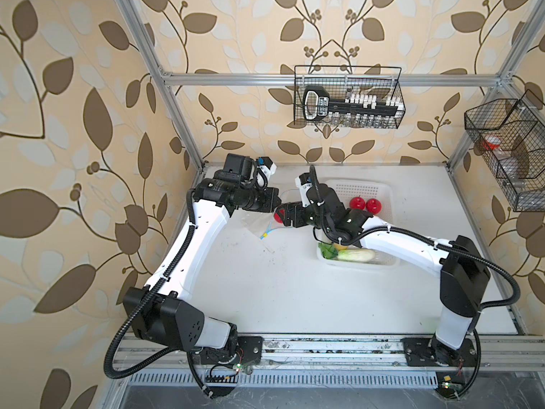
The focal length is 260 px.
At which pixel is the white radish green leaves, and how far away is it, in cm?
(328, 252), 87.6 cm
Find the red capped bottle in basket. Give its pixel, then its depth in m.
(492, 142), 0.816 m
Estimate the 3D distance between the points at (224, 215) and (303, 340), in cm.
49.8
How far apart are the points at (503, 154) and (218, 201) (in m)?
0.853
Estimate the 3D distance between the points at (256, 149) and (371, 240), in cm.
79.6
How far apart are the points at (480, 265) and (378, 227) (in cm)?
19.5
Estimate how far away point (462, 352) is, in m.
0.695
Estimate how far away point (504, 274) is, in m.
0.423
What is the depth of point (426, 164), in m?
1.251
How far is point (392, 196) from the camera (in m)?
0.985
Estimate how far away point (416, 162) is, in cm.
125.4
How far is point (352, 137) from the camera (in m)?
1.136
